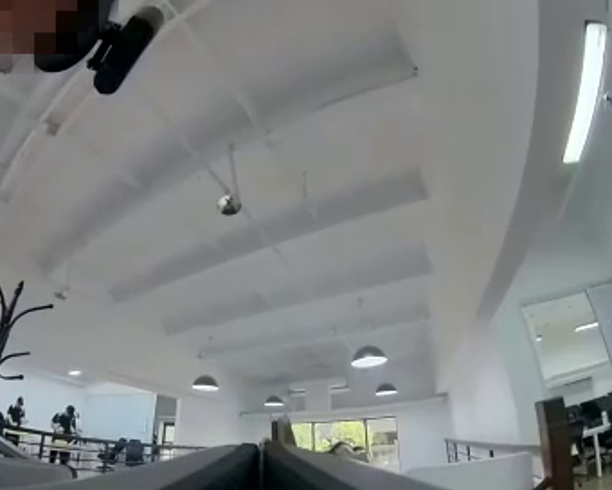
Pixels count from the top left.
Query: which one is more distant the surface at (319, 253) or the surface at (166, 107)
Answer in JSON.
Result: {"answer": "surface at (319, 253)"}
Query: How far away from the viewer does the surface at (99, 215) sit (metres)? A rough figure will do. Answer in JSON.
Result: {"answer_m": 2.9}
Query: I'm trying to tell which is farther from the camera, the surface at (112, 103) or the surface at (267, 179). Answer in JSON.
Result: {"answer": "surface at (267, 179)"}
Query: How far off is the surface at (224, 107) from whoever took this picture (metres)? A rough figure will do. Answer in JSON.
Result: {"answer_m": 2.3}
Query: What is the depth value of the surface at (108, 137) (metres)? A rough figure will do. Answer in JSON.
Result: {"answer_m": 2.3}
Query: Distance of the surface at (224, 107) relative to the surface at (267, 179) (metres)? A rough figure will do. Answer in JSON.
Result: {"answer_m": 0.9}
